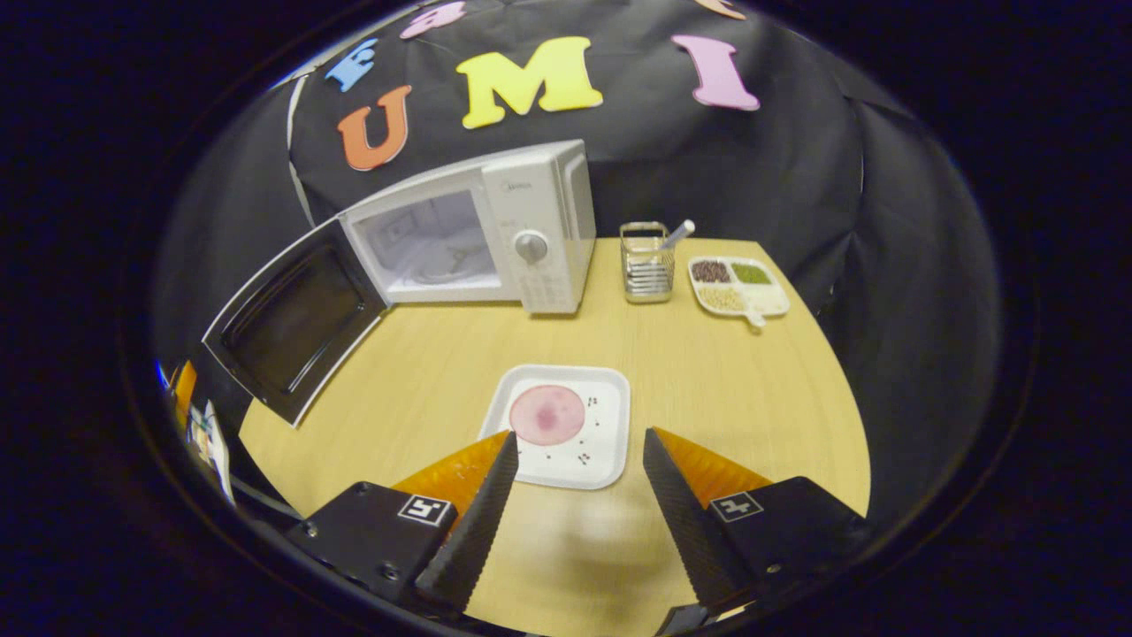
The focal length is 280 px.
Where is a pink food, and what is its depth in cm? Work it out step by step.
Pixel: (546, 414)
Endpoints: (509, 415), (585, 415)
Span in the image = 585 − 509 = 76 px
True span ≈ 8.3 cm
Depth = focal length × true span ÷ span in the image = 280 × 8.3 ÷ 76 = 30.6 cm
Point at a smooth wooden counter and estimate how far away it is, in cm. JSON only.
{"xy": [725, 380], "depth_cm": 29.2}
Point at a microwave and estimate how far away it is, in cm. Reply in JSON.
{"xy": [495, 234], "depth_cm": 35.5}
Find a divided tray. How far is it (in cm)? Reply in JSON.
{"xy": [738, 286], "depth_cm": 39.8}
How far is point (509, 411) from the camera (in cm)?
30.0
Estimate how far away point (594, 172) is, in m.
0.602
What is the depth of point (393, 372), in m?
0.379
